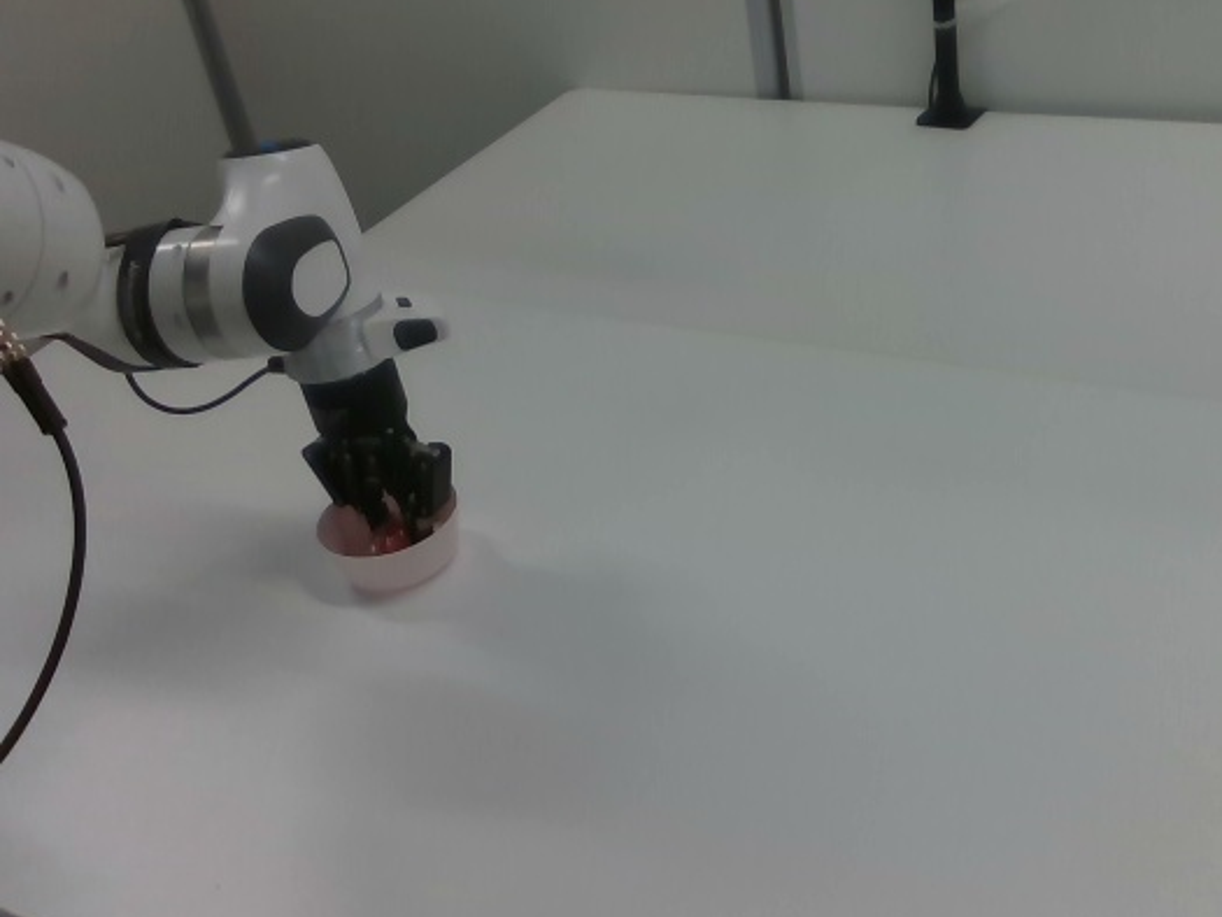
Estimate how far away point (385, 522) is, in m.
1.210
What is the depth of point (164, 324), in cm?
97.2
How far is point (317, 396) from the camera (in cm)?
110.3
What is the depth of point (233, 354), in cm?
99.0
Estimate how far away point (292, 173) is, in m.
1.017
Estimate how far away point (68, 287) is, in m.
0.765
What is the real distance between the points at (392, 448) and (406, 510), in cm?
6.1
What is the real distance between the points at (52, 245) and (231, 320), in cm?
21.8
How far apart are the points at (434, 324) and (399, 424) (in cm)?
9.0
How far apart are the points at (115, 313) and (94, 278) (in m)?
0.203
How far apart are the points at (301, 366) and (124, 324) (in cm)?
14.1
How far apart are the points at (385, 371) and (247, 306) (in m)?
0.175
